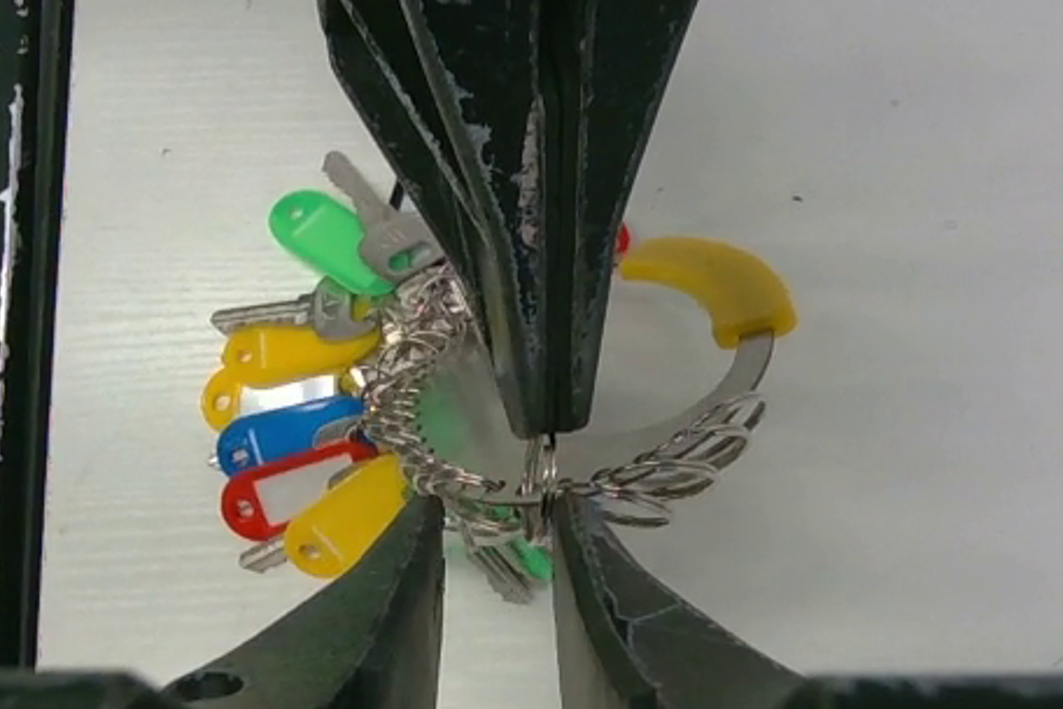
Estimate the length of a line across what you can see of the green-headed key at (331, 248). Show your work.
True size ≈ 2.1 cm
Edge pixels: (314, 271), (357, 215)
Apparent size = √((357 − 314)² + (271 − 215)²) = 71 px
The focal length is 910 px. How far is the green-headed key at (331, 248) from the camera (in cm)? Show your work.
Distance from the camera = focal length × true size ÷ apparent size = 910 × 2.1 ÷ 71 = 26.9 cm
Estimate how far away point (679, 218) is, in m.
0.283
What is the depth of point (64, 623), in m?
0.267
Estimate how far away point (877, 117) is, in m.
0.288
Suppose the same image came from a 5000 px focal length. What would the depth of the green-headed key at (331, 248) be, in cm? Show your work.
Distance from the camera = focal length × true size ÷ apparent size = 5000 × 2.1 ÷ 71 = 147.9 cm
